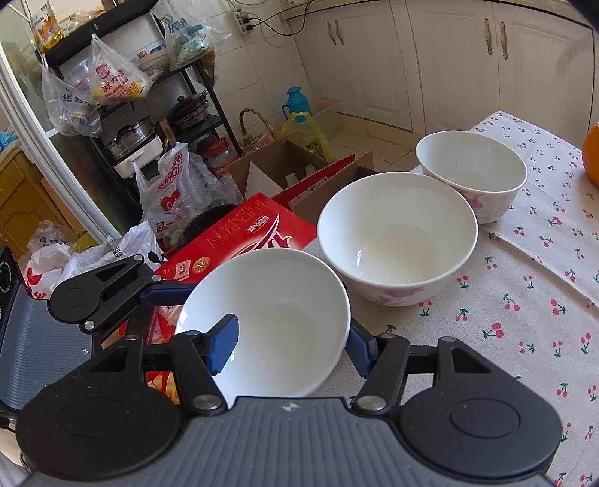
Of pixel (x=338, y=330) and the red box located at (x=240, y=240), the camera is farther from the red box located at (x=240, y=240).
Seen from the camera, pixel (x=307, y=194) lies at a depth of 661 mm.
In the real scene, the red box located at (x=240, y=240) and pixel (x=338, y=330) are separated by 412 mm, point to point.
